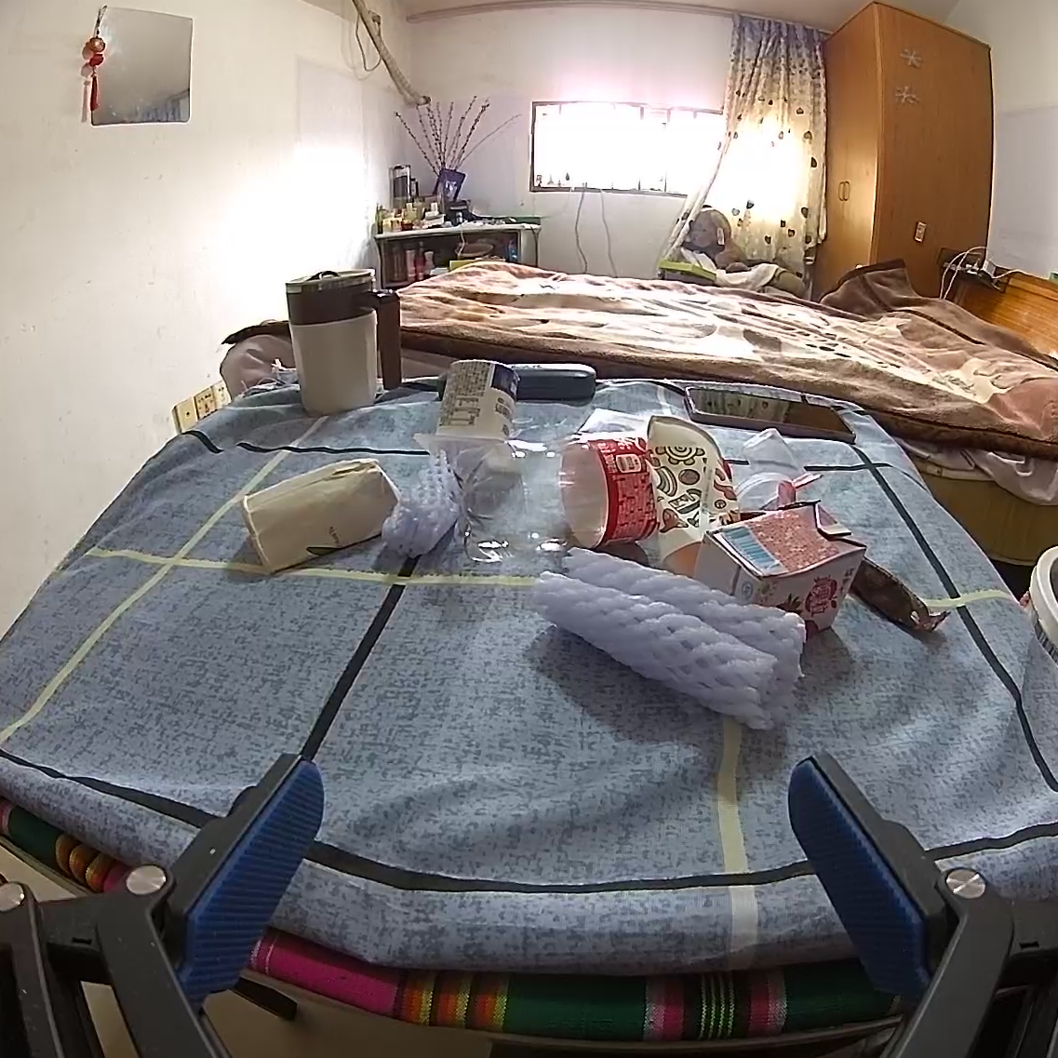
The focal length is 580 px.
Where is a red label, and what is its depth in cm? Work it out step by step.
Location: (620, 494)
Edge pixels: (617, 436), (630, 539)
Apparent span = √((630 − 617)² + (539 − 436)²) = 104 px
Real span ≈ 5.3 cm
Distance from the camera = focal length × real span ÷ apparent span = 580 × 5.3 ÷ 104 = 29.6 cm
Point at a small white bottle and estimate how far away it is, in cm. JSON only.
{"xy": [473, 396], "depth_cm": 33.3}
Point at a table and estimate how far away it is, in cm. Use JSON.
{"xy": [95, 699], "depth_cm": 19.9}
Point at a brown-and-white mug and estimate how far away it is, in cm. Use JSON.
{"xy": [334, 341], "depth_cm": 44.7}
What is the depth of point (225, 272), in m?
1.34
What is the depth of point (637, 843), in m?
0.16
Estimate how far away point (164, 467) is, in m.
0.38
